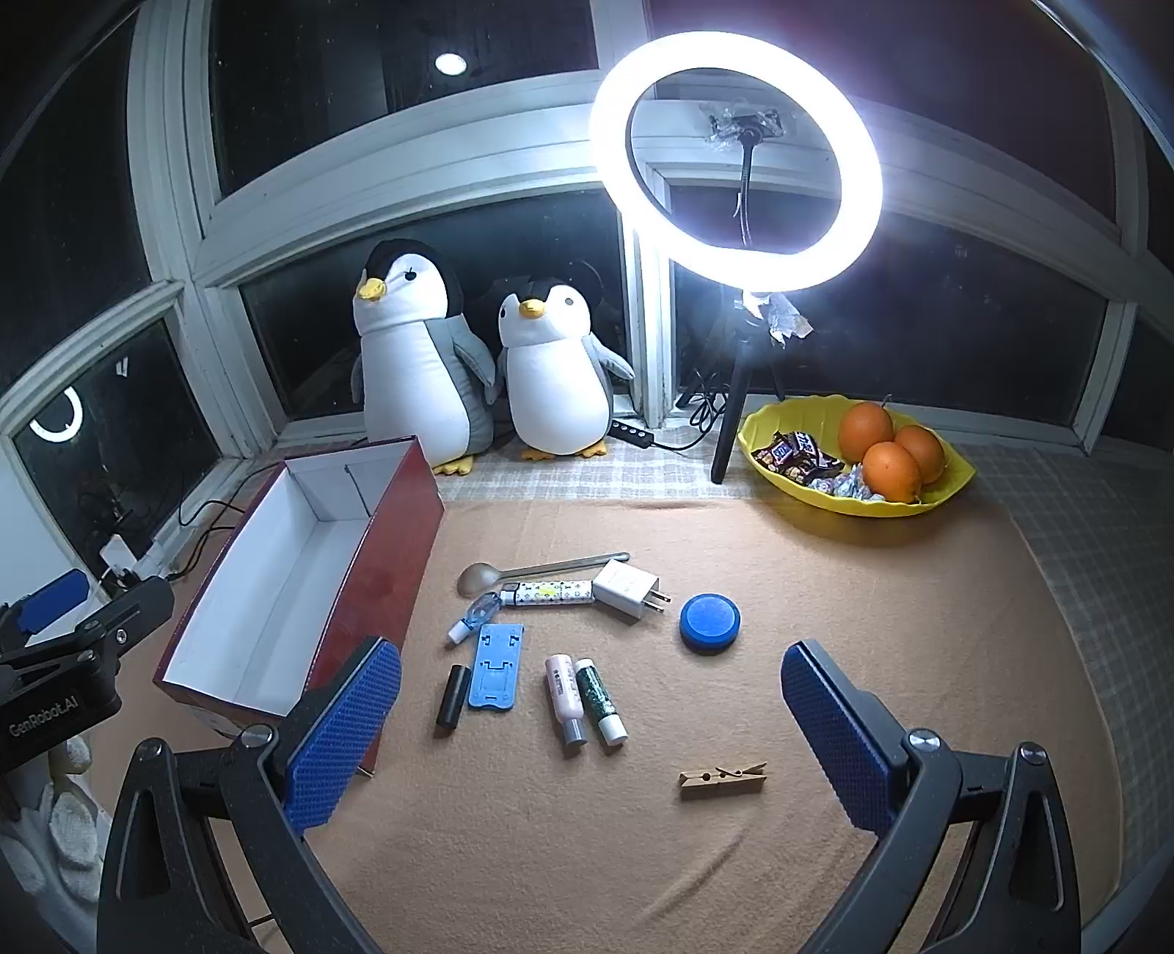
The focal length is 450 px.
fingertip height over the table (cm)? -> About 21.1 cm
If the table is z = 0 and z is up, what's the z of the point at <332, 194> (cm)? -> About 38.8 cm
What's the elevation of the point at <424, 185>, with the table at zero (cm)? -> About 35.8 cm
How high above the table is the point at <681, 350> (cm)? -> About 9.8 cm
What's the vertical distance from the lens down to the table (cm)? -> About 32.4 cm
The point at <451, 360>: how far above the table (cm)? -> About 13.8 cm
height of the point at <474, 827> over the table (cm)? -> About 0.0 cm
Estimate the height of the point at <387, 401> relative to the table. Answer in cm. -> About 10.9 cm
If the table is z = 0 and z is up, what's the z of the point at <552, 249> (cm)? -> About 23.9 cm
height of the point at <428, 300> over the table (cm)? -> About 21.6 cm
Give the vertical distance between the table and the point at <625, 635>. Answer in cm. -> About 0.0 cm
